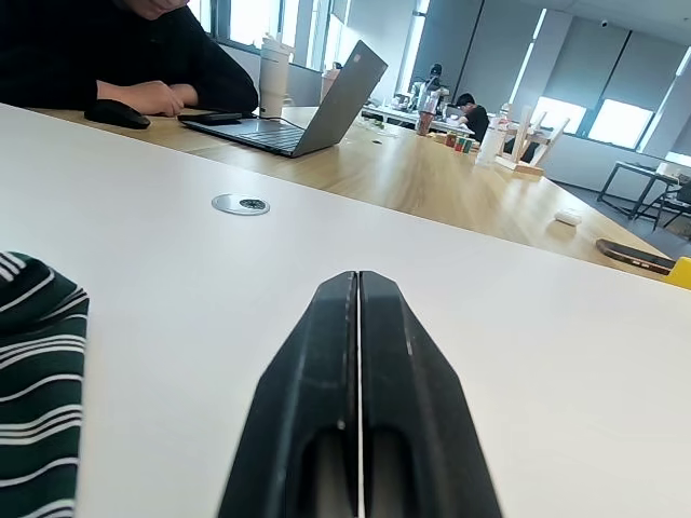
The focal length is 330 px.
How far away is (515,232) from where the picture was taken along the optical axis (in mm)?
549

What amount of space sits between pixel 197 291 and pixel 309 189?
286mm

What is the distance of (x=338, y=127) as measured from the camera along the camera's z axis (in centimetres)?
77.2

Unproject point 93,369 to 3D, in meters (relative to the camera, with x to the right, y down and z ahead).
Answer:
(-0.122, 0.046, 0.156)

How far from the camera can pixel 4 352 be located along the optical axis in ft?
0.456

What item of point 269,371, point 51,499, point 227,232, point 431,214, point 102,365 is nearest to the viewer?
point 269,371

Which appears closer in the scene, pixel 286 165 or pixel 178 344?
pixel 178 344

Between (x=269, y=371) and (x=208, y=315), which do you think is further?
(x=208, y=315)

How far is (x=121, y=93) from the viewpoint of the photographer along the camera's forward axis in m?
0.650

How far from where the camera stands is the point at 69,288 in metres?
0.172

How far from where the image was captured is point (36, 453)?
0.115 metres

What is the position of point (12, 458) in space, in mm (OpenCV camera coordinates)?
(-119, 65, 112)

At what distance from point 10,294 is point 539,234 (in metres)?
0.641

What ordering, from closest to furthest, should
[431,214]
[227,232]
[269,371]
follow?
[269,371], [227,232], [431,214]

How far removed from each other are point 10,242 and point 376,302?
0.283 meters

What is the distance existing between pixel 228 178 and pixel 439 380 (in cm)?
44.5

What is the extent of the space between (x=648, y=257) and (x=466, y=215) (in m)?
0.294

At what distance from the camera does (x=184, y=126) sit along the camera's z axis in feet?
2.291

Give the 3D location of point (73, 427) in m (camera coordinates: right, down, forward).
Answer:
(-0.107, 0.060, 0.126)

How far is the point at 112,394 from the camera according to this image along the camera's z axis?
148mm

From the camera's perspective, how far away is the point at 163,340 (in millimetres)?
181

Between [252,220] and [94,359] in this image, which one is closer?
[94,359]
